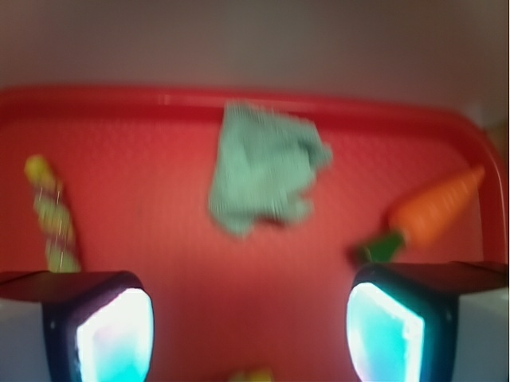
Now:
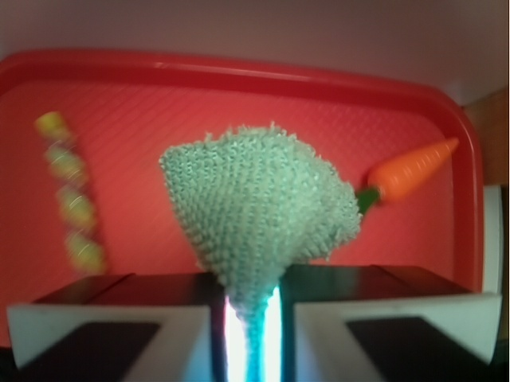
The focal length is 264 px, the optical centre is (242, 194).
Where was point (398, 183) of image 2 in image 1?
[424, 226]
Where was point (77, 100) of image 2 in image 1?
[64, 141]
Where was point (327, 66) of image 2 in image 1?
[338, 94]
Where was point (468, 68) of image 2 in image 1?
[493, 90]
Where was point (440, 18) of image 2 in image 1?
[465, 39]
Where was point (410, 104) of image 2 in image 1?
[430, 131]
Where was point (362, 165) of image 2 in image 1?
[381, 201]
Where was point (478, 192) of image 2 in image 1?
[508, 226]
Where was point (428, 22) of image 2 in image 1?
[452, 44]
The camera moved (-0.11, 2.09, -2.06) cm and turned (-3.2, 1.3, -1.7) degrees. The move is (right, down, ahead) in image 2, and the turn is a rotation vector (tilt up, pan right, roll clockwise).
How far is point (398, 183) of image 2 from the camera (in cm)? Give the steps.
Match in image 1: (424, 226)
Lens distortion: too large to triangulate
Depth ≈ 18.6 cm
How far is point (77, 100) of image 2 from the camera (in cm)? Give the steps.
Match in image 1: (64, 141)
Lens distortion: too large to triangulate
Depth ≈ 18.9 cm
